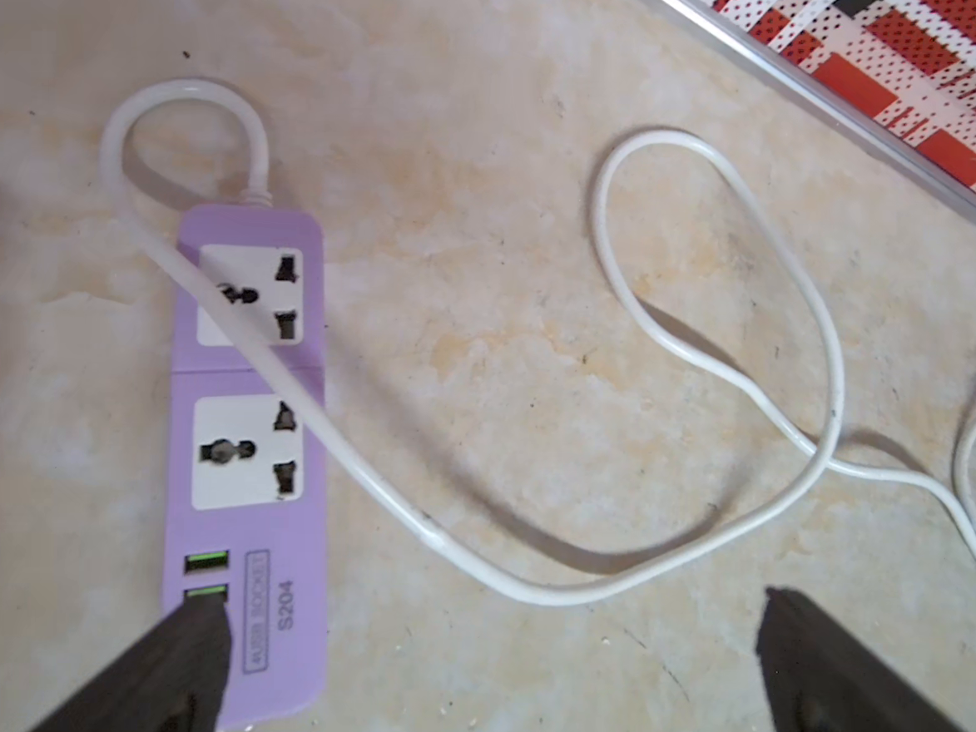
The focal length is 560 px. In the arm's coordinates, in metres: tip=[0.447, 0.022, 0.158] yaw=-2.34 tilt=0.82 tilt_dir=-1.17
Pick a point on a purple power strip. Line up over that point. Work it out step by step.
Purple power strip: at (247, 509)
Spot straight below the gripper: (354, 534)
Error right in the picture ≈ -0.041 m
Error up in the picture ≈ 0.012 m
Picture right, in the arm's axes = (cos(yaw), sin(yaw)) = (cos(-2.34), sin(-2.34)) = (-0.696, -0.718)
Picture up, in the arm's axes = (-sin(yaw), cos(yaw)) = (0.718, -0.696)
Move = error right · picture right + error up · picture up = -0.041 · (-0.696, -0.718) + 0.012 · (0.718, -0.696) = (0.037, 0.021) m
New position = tip + move = (0.447, 0.022) + (0.037, 0.021) = (0.484, 0.043) m
Distance to move = √(0.037² + 0.021²) = 0.043 m
Already lined up (within 0.02 m)? 0.043 ≥ 0.02, so no
